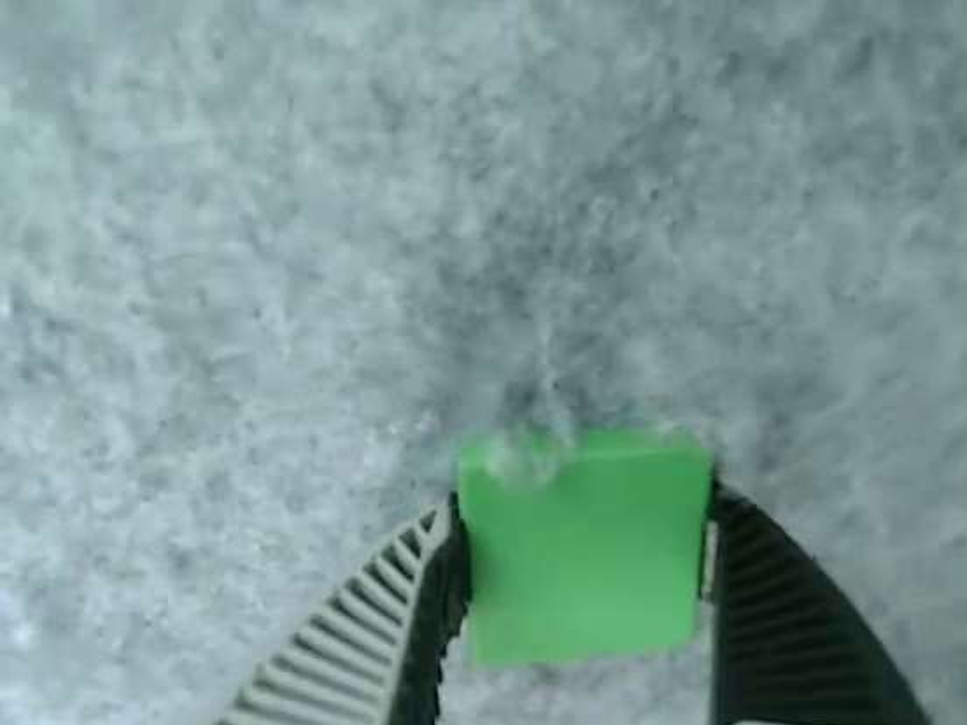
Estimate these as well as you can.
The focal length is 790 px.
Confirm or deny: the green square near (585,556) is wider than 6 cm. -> No.
